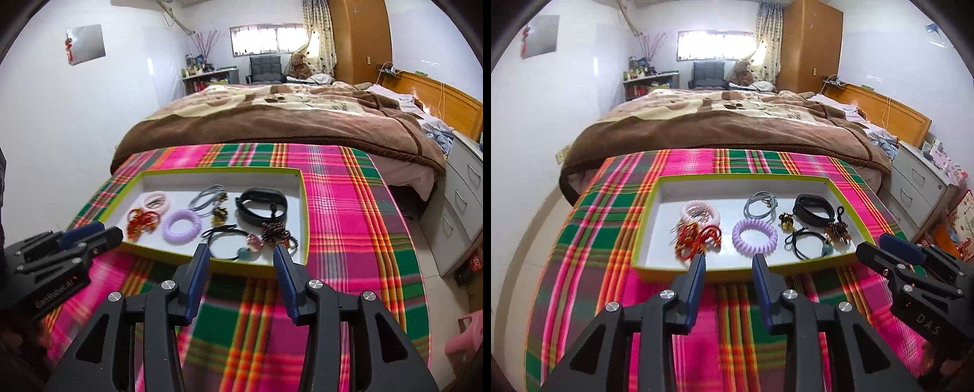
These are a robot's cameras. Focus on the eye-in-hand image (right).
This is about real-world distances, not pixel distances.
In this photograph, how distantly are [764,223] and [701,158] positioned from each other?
0.21 m

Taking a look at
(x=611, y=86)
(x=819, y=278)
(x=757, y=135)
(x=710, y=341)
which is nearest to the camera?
(x=710, y=341)

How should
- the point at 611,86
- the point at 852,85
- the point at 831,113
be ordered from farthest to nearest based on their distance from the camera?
the point at 611,86
the point at 852,85
the point at 831,113

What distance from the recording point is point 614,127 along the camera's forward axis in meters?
0.60

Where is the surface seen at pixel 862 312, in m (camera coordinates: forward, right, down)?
(0.147, 0.150, 0.115)

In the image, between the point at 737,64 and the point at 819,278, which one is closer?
the point at 819,278

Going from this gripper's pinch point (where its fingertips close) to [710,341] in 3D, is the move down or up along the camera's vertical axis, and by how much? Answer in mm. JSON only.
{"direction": "down", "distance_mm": 80}

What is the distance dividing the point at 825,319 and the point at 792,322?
0.65 inches

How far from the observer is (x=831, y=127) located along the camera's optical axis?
2.811ft

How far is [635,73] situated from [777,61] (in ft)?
6.65

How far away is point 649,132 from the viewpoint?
615mm

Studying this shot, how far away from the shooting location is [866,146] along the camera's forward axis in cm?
74.8

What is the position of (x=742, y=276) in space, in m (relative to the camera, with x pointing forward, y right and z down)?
(0.169, 0.012, 0.063)

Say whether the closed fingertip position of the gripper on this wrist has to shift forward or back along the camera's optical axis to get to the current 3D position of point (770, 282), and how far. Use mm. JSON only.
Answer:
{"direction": "back", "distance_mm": 42}

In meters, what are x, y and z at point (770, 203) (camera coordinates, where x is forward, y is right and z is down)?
(0.266, 0.057, -0.010)

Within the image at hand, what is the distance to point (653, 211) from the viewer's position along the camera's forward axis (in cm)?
22.7

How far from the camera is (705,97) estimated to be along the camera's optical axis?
1141 millimetres

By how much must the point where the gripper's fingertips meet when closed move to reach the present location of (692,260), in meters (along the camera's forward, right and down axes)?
(-0.021, -0.023, -0.004)

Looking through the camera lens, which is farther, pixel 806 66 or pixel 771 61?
pixel 771 61

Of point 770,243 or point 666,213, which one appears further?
point 666,213

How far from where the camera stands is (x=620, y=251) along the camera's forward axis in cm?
19.2

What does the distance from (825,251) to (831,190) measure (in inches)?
4.84

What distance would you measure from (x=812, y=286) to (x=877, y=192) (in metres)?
1.09

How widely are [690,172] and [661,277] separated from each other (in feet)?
0.70

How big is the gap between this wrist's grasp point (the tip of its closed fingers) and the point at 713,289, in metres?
0.06

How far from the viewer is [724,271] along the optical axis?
156mm

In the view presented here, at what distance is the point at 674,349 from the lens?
0.404 ft
